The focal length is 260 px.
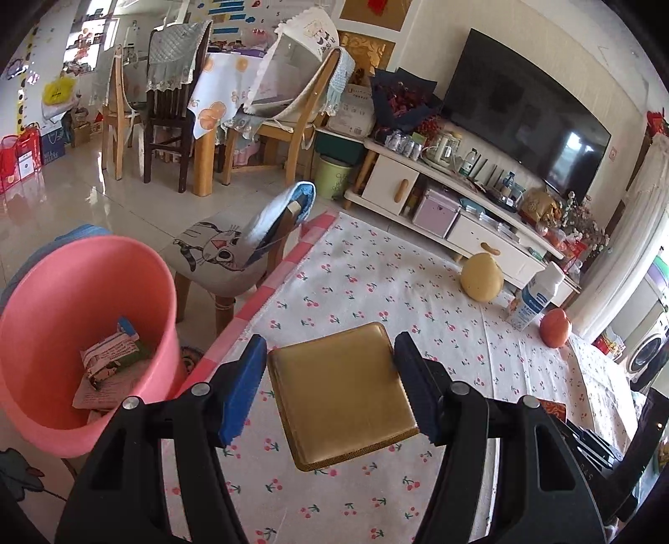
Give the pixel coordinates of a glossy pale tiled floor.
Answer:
(63, 201)

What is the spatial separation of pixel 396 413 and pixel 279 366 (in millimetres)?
57

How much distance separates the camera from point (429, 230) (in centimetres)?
138.5

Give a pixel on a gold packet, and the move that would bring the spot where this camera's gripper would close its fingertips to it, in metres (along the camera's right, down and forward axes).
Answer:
[341, 391], offset (0.005, 0.017, -0.028)

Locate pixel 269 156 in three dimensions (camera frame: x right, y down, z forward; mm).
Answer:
(-453, -871, 1742)

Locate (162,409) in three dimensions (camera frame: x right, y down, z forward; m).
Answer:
(-0.056, 0.046, 0.063)

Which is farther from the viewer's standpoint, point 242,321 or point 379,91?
point 379,91

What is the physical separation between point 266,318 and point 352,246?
0.664 feet

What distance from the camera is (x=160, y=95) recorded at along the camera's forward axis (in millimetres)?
871

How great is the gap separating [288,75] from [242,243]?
3.848ft

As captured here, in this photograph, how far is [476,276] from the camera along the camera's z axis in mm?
376

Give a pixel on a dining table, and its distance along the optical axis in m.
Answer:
[218, 92], 0.875 m

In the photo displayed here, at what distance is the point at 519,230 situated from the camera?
1.243m

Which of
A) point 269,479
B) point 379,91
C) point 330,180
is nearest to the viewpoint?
point 269,479

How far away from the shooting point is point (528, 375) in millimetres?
292

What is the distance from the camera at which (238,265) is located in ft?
1.369

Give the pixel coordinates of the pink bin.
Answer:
(84, 268)

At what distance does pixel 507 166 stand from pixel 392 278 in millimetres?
1578

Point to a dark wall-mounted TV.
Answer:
[523, 109]

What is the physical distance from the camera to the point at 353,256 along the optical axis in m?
0.384

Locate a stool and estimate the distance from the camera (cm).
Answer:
(218, 255), 56.9 cm

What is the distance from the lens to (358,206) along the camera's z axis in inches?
61.81

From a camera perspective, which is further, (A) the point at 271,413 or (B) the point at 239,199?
(B) the point at 239,199
